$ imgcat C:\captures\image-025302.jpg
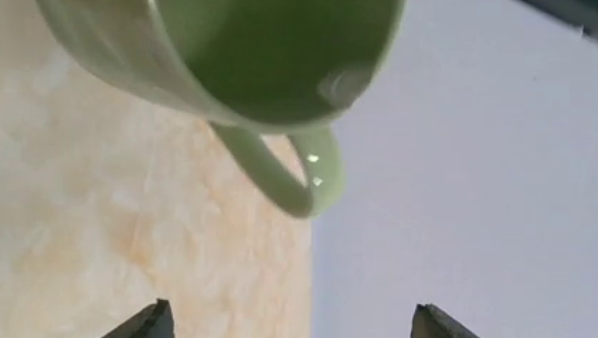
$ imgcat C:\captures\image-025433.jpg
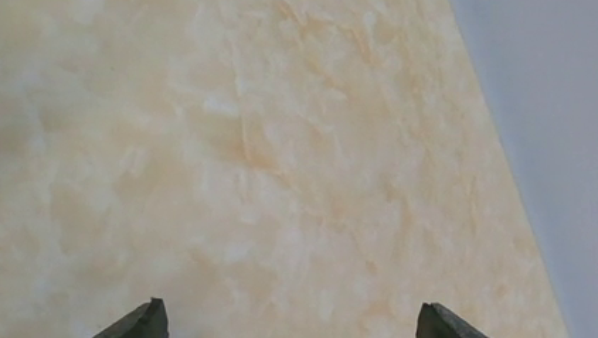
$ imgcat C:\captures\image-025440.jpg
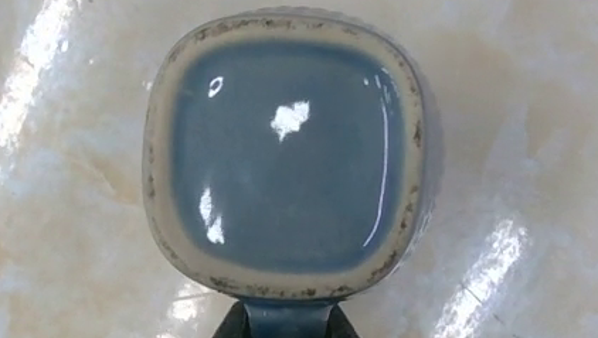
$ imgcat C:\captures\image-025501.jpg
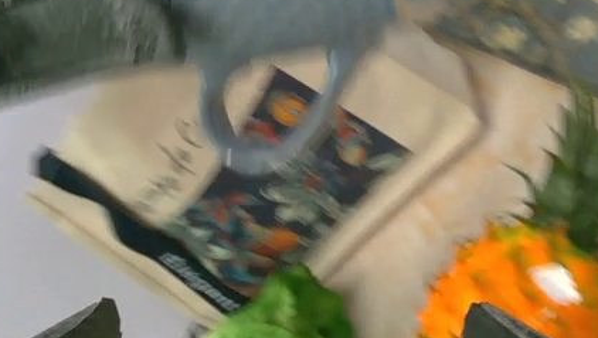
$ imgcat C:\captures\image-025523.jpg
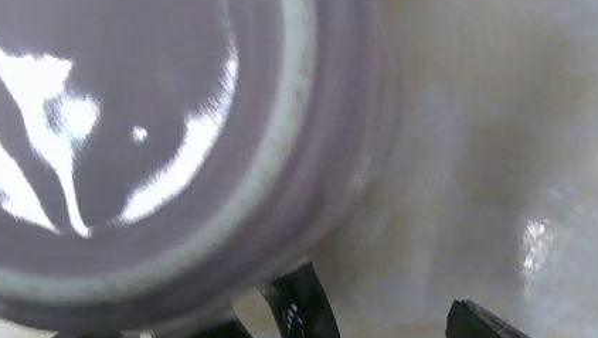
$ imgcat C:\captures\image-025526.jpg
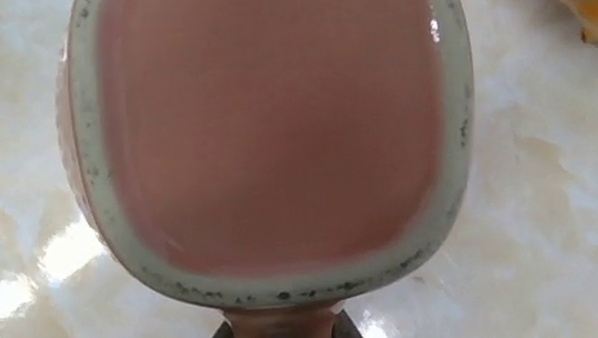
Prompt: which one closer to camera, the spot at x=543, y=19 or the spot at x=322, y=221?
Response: The nearer one is the spot at x=322, y=221.

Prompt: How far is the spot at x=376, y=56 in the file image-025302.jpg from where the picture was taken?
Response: 187 millimetres from the camera.

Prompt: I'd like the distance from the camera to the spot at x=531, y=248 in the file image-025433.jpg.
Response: About 590 millimetres.

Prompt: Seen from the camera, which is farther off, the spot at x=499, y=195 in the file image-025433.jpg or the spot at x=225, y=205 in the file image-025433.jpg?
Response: The spot at x=499, y=195 in the file image-025433.jpg, I'd say.

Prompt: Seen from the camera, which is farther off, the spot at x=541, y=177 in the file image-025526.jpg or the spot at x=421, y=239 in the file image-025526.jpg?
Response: The spot at x=541, y=177 in the file image-025526.jpg is farther.

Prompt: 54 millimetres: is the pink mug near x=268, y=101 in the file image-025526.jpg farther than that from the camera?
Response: yes

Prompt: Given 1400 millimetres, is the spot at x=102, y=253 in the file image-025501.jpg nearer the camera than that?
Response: yes

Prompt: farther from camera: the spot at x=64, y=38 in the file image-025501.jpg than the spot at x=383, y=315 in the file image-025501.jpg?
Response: no

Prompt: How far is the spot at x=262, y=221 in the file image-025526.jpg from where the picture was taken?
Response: I'd estimate 87 millimetres.

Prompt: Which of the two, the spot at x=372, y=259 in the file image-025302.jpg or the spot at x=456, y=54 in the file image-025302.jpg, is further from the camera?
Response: The spot at x=372, y=259 in the file image-025302.jpg is more distant.

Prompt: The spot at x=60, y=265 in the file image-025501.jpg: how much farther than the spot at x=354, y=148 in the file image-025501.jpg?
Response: The spot at x=60, y=265 in the file image-025501.jpg is 184 millimetres farther back.

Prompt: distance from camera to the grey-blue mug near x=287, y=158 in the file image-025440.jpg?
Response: The depth is 97 millimetres.

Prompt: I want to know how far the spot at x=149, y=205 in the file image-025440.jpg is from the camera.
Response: The camera is 101 millimetres from the spot at x=149, y=205 in the file image-025440.jpg.

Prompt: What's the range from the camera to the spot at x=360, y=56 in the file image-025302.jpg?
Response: The spot at x=360, y=56 in the file image-025302.jpg sits about 190 millimetres away.

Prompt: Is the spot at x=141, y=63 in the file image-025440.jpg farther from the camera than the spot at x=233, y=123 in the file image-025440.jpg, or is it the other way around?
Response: The farther one is the spot at x=141, y=63 in the file image-025440.jpg.

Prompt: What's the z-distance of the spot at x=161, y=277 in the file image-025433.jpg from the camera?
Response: The camera is 319 millimetres from the spot at x=161, y=277 in the file image-025433.jpg.

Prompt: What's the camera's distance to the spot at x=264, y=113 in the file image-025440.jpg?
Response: About 97 millimetres.

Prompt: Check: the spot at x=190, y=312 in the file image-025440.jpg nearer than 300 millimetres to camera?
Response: yes

